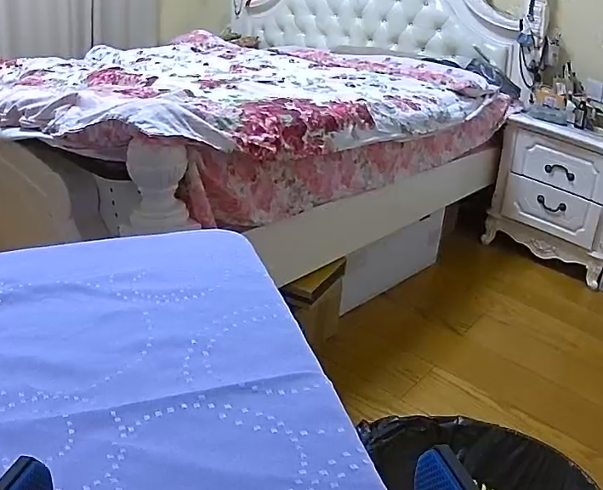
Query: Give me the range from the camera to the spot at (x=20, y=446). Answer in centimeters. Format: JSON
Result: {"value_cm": 24.9}
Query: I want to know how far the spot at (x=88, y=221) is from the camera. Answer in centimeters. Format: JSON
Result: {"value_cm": 98.9}
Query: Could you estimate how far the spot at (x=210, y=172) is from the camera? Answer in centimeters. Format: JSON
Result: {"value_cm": 84.3}
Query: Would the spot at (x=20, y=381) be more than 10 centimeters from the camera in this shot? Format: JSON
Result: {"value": true}
